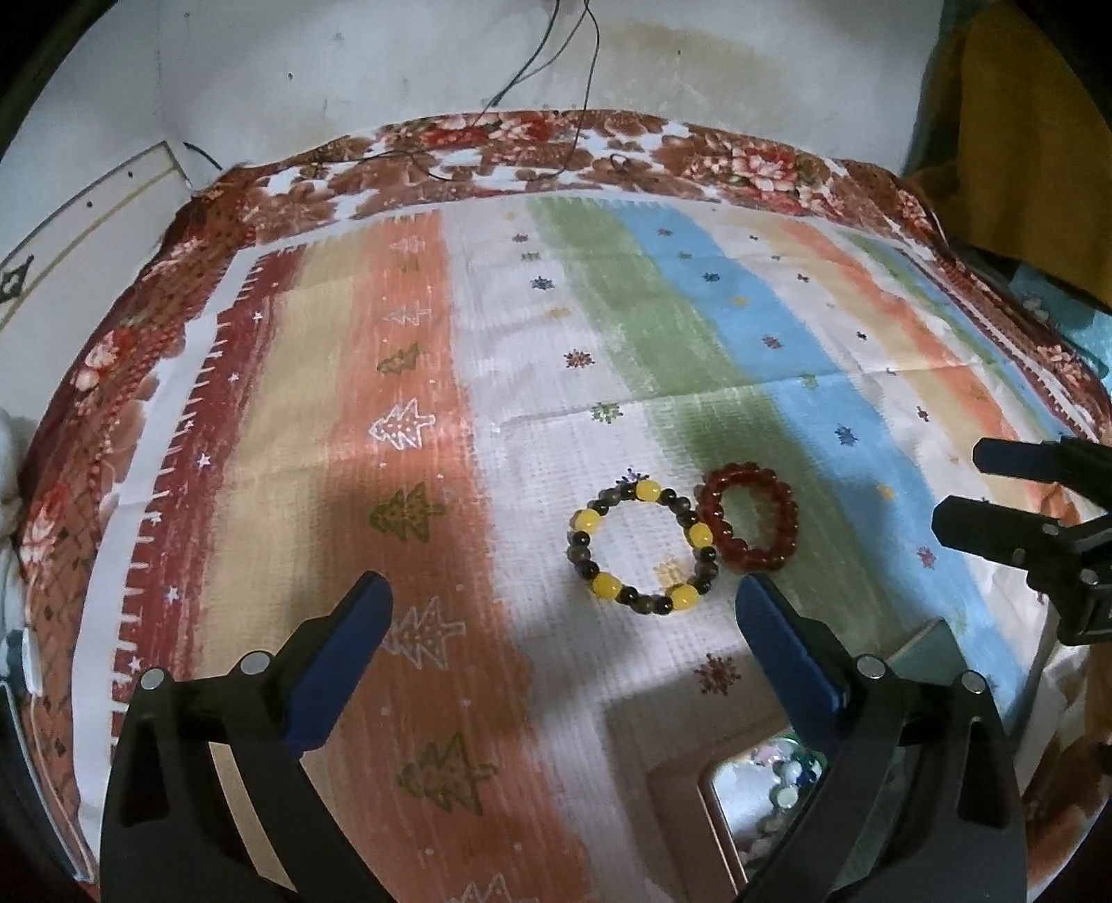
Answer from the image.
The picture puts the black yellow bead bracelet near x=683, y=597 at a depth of 7.9 inches.
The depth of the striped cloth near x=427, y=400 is 10.9 inches.
